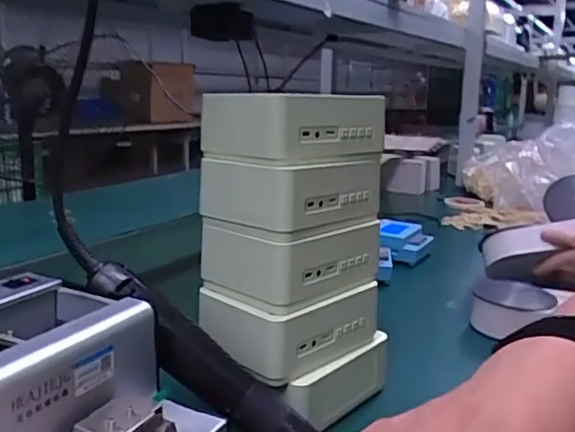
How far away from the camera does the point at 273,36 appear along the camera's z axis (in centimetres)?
146.7

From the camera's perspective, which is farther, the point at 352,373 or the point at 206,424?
the point at 352,373

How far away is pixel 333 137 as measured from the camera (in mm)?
478

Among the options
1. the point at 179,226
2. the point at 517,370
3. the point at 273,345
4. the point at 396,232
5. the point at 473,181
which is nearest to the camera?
the point at 517,370

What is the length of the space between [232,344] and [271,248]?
0.090m

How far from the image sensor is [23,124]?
6.020 ft

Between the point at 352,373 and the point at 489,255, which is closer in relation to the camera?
the point at 352,373

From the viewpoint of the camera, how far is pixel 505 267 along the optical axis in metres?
0.826

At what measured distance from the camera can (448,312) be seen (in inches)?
30.83

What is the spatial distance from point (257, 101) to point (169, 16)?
67.0 centimetres

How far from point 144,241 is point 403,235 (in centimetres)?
50.7

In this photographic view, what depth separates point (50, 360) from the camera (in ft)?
1.009

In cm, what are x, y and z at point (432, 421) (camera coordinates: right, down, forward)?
(6.5, 9.2, 26.4)

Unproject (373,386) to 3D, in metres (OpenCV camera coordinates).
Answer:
(0.080, 0.159, 0.545)

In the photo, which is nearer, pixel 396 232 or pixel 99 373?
pixel 99 373

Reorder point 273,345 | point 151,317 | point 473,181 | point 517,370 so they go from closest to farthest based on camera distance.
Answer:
point 517,370 → point 151,317 → point 273,345 → point 473,181

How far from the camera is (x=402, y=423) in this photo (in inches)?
10.73

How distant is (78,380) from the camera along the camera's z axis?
0.324m

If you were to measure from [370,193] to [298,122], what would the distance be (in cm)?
10.9

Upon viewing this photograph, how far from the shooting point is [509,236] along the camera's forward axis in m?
0.815

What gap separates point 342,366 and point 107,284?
215 mm

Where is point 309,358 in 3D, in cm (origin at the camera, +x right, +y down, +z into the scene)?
(1.8, 11.7, 48.1)

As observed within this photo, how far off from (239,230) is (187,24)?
67.3 cm
